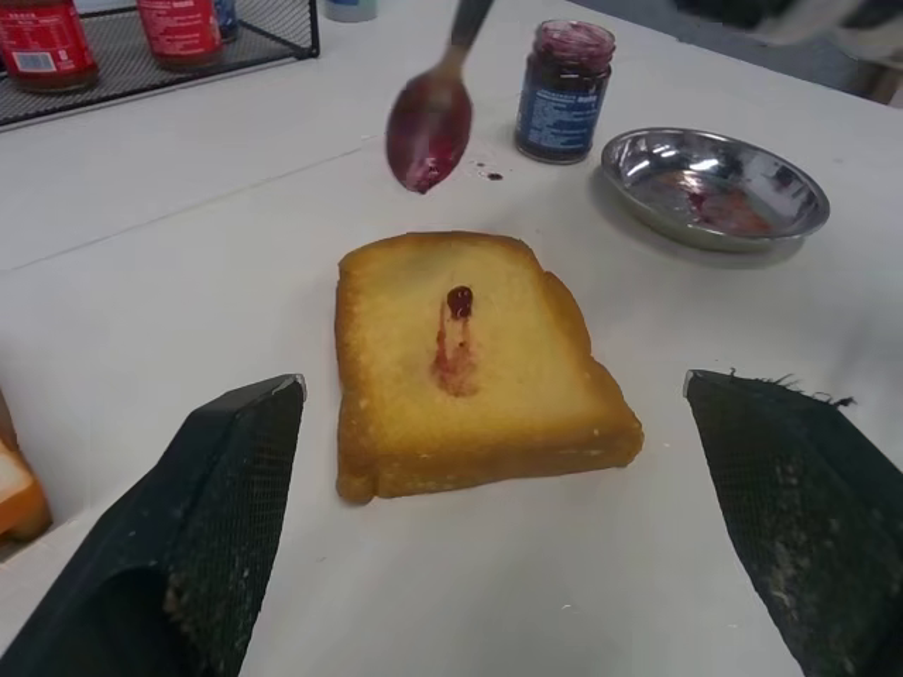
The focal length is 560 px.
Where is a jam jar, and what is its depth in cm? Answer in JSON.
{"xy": [569, 64], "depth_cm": 35.5}
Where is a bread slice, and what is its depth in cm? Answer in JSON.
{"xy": [474, 384], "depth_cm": 22.2}
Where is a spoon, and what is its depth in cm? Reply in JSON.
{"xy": [428, 134], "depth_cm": 19.5}
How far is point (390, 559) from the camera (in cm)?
18.3
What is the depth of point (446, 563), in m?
0.185
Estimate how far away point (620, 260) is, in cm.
32.2
